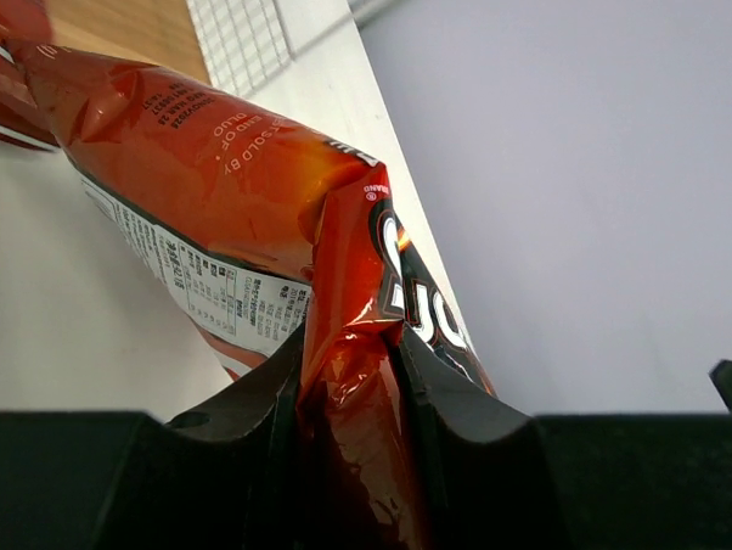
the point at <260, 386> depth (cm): 9
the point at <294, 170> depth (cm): 13
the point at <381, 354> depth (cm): 10
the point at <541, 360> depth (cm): 66
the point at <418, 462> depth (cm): 9
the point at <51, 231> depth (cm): 21
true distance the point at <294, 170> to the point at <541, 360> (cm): 62
